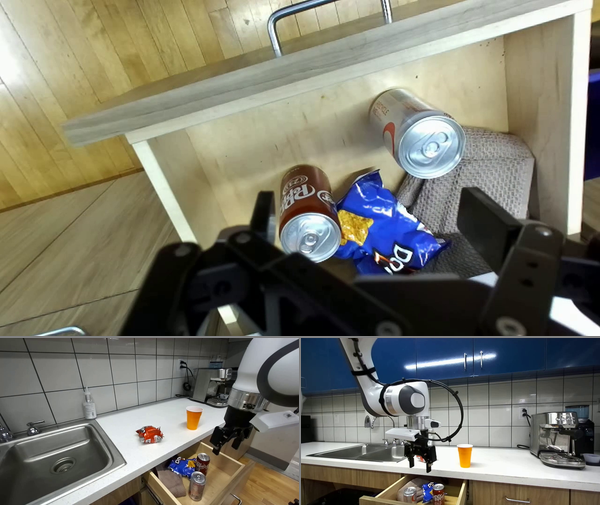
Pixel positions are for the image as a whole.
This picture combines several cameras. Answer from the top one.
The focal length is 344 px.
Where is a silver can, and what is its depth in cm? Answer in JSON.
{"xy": [417, 132], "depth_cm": 27.4}
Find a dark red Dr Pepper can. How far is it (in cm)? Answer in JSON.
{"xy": [304, 200], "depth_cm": 30.9}
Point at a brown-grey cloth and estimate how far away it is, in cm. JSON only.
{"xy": [492, 173], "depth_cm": 35.1}
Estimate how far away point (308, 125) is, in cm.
37.3
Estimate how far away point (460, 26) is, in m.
0.247
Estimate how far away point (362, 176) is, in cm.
36.2
